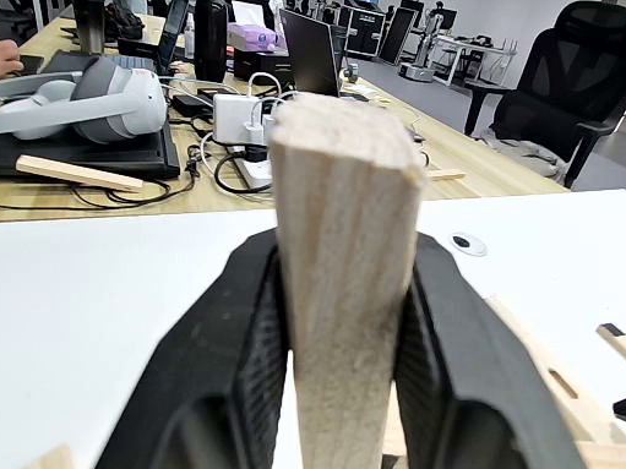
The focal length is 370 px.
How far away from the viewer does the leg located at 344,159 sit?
About 0.058 m.

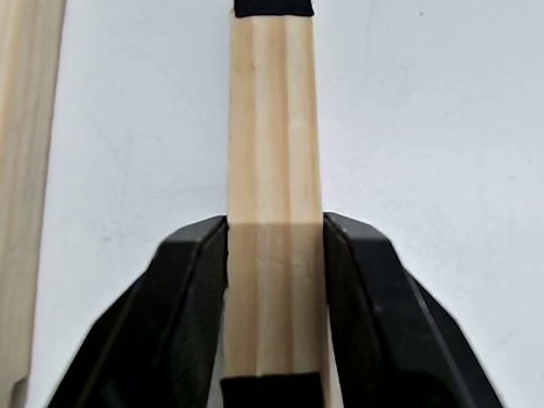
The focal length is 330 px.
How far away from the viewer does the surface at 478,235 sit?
About 0.106 m.

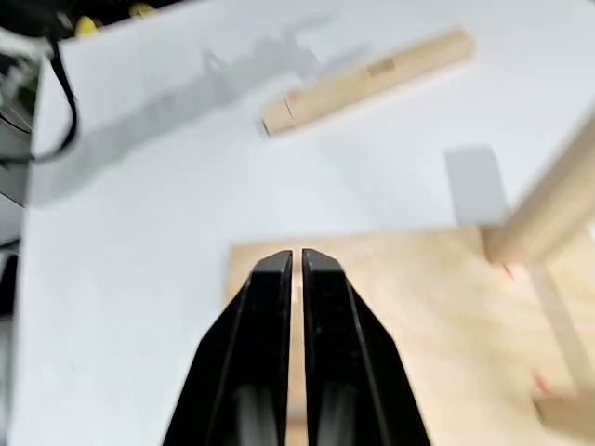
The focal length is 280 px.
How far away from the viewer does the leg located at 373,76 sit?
About 0.280 m.

